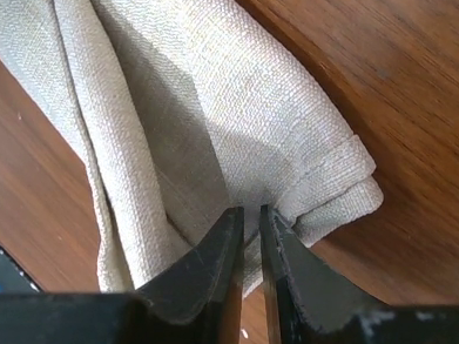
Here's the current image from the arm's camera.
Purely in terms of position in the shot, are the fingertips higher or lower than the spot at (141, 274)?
higher
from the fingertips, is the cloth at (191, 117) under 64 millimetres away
yep
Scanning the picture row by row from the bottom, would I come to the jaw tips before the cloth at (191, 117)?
yep
